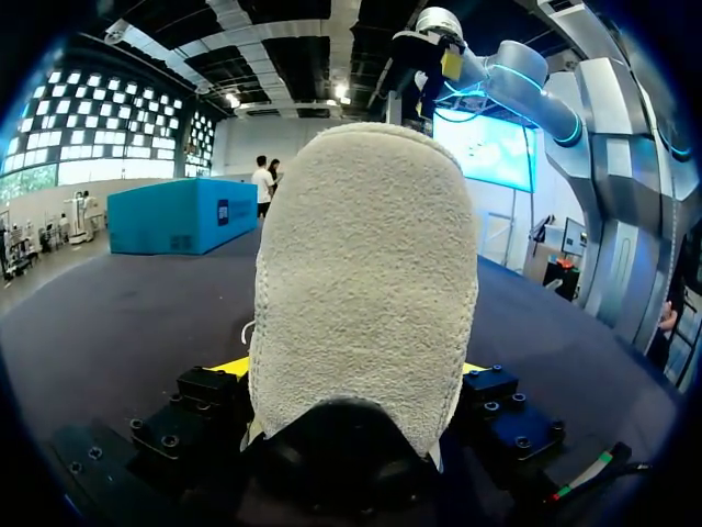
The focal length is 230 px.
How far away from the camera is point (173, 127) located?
13.332ft

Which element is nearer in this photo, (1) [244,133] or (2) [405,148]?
(2) [405,148]

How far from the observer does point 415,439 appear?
64 mm

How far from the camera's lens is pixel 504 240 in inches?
110.35

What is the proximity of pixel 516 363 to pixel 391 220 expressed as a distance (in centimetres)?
17.1

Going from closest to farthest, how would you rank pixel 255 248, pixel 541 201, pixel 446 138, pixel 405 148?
1. pixel 405 148
2. pixel 255 248
3. pixel 446 138
4. pixel 541 201

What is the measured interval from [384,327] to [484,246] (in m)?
3.569

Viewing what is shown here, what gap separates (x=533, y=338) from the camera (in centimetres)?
17.5

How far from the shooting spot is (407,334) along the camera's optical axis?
66mm

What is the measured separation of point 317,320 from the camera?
6.7 cm

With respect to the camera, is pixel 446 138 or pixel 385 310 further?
pixel 446 138

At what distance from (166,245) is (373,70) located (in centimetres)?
594.5

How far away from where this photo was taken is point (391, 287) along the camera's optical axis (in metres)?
0.067

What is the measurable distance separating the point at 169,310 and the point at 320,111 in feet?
25.469

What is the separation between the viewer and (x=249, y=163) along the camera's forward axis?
6154 mm

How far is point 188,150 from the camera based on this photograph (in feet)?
15.718

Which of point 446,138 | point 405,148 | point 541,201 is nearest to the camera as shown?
point 405,148

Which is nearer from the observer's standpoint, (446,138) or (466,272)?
(466,272)

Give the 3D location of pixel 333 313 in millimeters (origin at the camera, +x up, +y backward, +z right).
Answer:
(-13, -67, -4)

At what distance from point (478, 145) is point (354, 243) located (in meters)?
2.211

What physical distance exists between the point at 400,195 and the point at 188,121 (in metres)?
7.348

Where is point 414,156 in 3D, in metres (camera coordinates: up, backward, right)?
(0.036, -0.066, 0.021)

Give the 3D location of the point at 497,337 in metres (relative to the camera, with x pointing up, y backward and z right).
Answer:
(-0.065, -0.182, 0.141)
